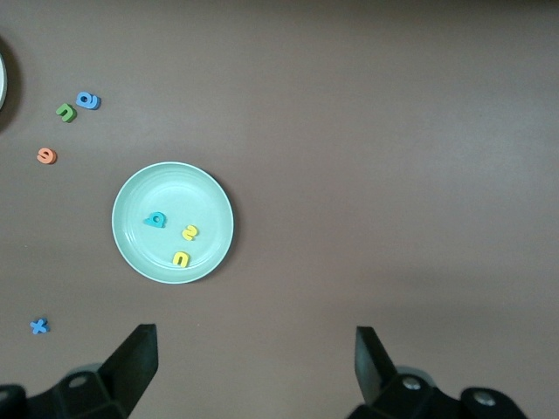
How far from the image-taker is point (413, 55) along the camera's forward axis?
535 mm

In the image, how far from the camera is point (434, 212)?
555 millimetres

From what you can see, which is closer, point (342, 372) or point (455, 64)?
point (455, 64)

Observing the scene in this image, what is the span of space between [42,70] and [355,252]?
59.9 centimetres

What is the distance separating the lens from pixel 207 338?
23.06 inches

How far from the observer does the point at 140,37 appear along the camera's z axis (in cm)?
54.3

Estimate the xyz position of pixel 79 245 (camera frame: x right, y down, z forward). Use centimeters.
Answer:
(-34.7, 6.0, 57.7)

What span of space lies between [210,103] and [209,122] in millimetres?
31

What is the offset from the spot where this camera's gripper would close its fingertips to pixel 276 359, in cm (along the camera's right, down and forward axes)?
(0.2, 19.8, 42.1)

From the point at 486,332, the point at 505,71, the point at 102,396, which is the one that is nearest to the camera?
the point at 102,396

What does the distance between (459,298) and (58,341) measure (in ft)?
2.304

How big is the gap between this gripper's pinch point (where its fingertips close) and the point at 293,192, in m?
0.406

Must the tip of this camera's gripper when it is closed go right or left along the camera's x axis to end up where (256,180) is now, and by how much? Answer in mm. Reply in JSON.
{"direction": "left", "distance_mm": 31}

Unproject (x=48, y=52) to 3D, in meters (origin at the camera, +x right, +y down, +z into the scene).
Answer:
(-0.383, -0.260, 0.550)

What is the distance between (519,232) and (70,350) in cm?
80.0

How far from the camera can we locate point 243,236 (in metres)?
0.567

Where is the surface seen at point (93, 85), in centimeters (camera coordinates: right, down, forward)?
(-30.9, -20.8, 55.2)

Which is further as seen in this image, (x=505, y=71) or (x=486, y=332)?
(x=486, y=332)

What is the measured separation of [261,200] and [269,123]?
12.6 centimetres

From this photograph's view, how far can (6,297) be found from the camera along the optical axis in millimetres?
590

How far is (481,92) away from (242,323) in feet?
1.796

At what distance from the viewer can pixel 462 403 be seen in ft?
0.318

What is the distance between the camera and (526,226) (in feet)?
1.815

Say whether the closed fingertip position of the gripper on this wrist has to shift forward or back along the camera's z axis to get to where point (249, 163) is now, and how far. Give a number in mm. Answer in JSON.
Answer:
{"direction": "forward", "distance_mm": 393}

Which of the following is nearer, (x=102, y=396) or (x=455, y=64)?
(x=102, y=396)

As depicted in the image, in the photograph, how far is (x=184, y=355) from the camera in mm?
590

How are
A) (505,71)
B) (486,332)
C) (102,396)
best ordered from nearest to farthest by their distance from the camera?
(102,396) → (505,71) → (486,332)
